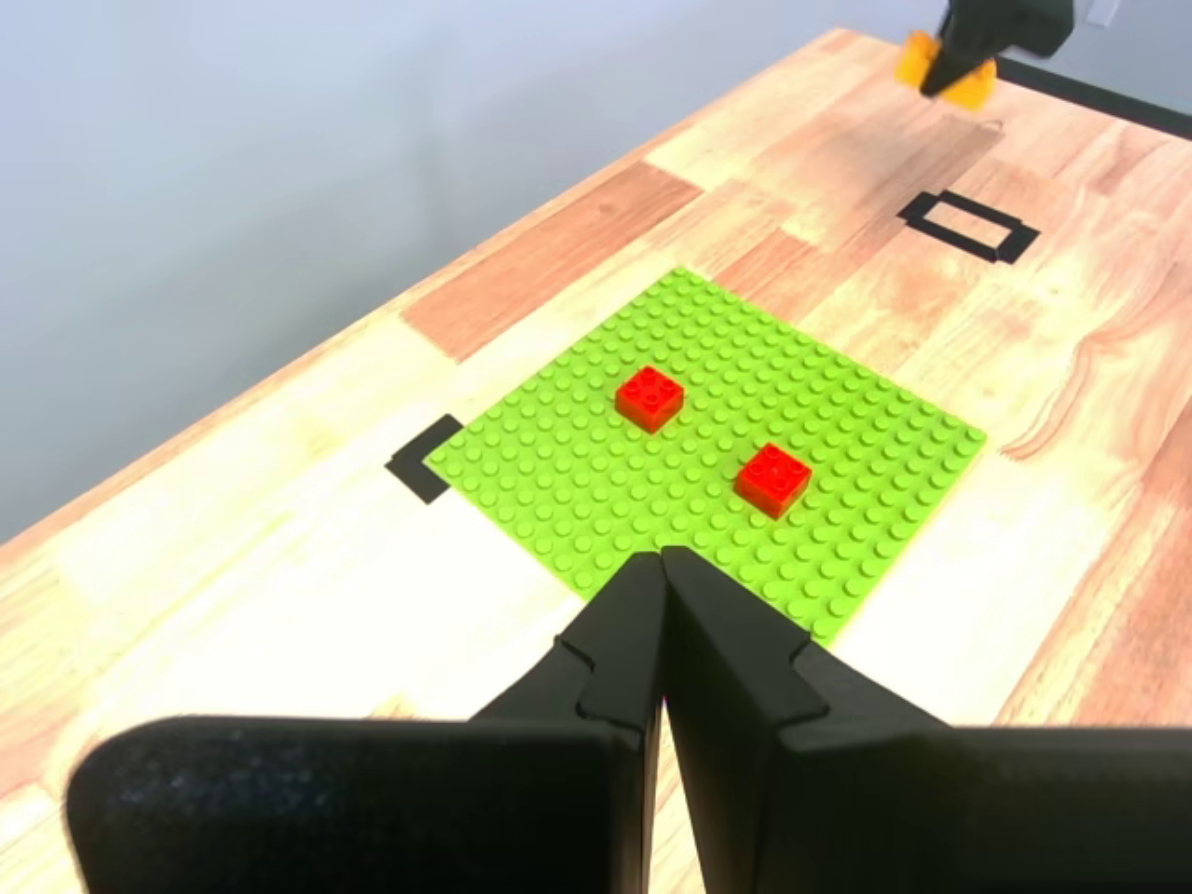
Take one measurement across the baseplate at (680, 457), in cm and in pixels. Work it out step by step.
True size ≈ 25.3 cm
Endpoints: (533, 377), (884, 570)
Size in pixels = √((884 − 533)² + (570 − 377)²) = 401 px
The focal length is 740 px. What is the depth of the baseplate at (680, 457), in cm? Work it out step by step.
Depth = focal length × true size / size in pixels = 740 × 25.3 / 401 = 46.7 cm
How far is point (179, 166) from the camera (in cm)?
89.3
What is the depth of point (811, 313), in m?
0.539
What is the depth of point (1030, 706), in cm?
35.9
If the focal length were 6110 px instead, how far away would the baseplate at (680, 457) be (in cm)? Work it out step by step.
Depth = focal length × true size / size in pixels = 6110 × 25.3 / 401 = 385.5 cm
